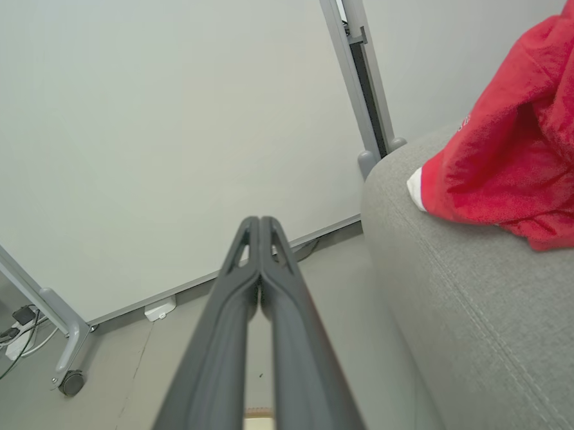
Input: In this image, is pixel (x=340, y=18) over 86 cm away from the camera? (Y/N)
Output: N.
